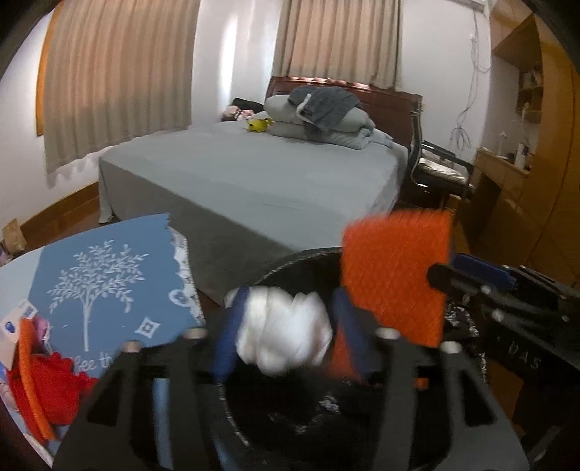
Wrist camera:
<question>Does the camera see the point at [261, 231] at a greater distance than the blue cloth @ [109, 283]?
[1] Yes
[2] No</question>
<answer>[1] Yes</answer>
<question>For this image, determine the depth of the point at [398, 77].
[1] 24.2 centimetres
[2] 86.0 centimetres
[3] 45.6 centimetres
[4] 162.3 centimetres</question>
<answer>[4] 162.3 centimetres</answer>
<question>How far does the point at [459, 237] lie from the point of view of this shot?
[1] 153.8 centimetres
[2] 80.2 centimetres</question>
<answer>[1] 153.8 centimetres</answer>
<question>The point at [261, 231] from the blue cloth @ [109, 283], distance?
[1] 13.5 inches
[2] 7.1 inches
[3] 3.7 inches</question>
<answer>[1] 13.5 inches</answer>
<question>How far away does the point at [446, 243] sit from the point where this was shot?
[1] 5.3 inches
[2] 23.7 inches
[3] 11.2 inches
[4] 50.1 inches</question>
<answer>[1] 5.3 inches</answer>
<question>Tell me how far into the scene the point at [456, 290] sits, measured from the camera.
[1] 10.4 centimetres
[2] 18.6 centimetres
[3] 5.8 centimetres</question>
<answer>[1] 10.4 centimetres</answer>
